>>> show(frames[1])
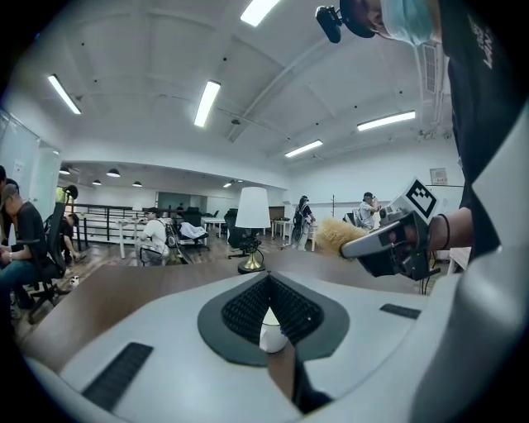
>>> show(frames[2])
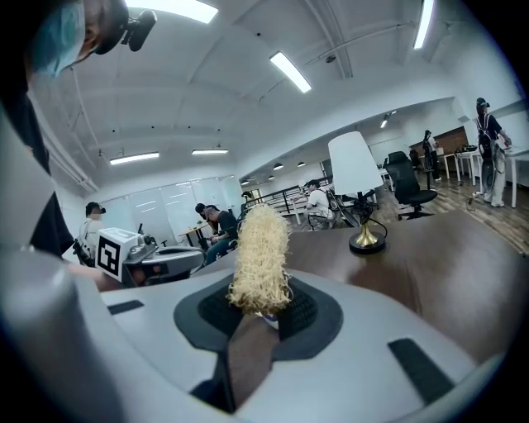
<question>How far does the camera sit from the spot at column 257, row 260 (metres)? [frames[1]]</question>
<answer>approx. 0.62 metres</answer>
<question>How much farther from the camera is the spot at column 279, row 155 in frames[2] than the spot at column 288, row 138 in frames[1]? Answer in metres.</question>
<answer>0.58 metres</answer>
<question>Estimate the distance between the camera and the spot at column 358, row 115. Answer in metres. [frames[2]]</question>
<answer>approx. 2.29 metres</answer>
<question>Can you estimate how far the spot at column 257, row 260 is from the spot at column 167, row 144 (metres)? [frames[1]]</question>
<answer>approx. 4.04 metres</answer>
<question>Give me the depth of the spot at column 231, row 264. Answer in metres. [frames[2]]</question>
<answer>approx. 0.60 metres</answer>
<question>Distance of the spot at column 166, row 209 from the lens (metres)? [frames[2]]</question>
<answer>approx. 3.44 metres</answer>
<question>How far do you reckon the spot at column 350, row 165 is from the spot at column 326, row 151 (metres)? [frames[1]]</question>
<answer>approx. 0.93 metres</answer>
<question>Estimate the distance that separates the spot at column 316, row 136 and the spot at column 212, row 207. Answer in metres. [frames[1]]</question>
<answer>approx. 4.64 metres</answer>
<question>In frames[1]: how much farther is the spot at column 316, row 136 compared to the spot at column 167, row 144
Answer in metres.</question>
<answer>approx. 0.60 metres</answer>
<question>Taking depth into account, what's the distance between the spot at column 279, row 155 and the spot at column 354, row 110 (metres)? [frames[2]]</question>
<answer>approx. 2.61 metres</answer>
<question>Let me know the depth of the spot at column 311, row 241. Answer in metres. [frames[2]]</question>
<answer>approx. 0.57 metres</answer>
